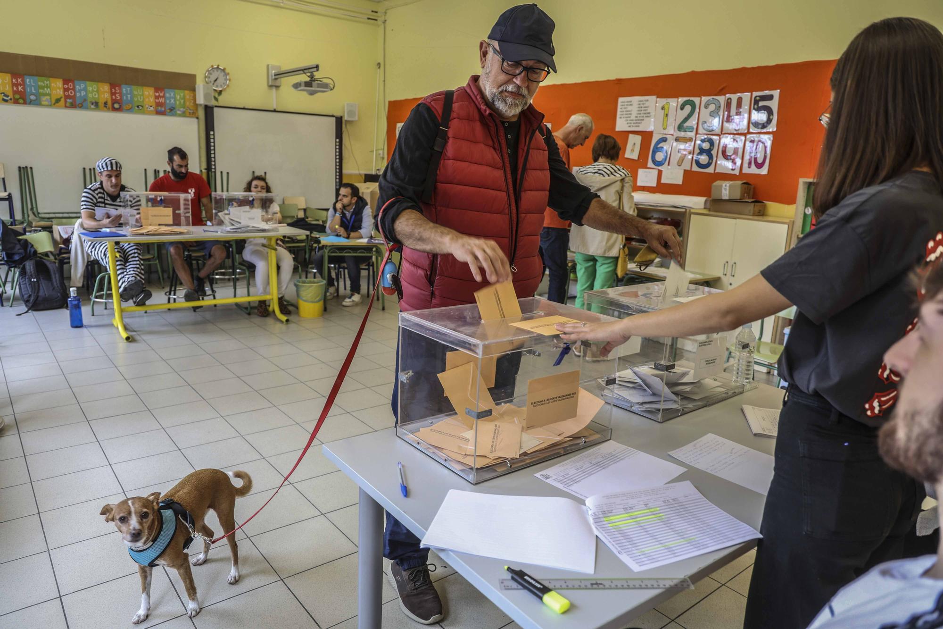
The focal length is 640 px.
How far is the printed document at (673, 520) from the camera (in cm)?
113.1
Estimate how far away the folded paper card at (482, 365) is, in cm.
132.4
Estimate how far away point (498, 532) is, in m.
1.091
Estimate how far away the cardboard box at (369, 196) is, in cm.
776.6
